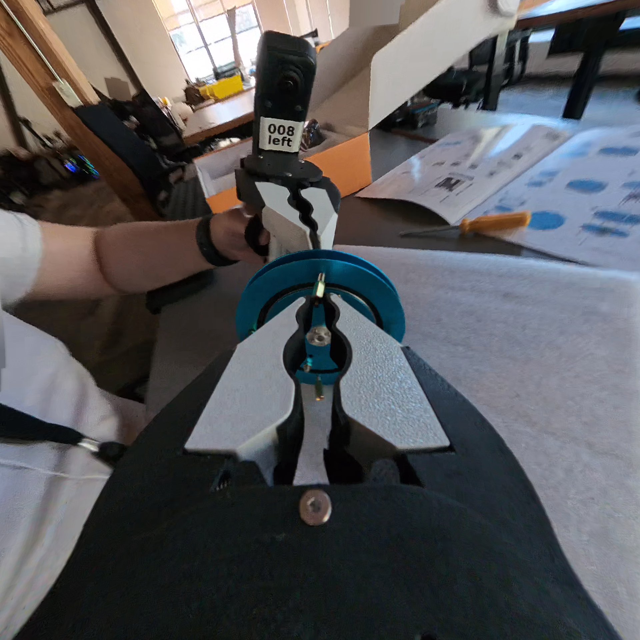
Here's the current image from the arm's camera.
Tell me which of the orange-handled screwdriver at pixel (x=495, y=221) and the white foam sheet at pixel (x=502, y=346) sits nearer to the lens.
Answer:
The white foam sheet
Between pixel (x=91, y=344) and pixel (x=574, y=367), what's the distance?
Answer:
2.149 metres
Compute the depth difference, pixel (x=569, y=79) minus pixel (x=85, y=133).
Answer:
0.635 metres
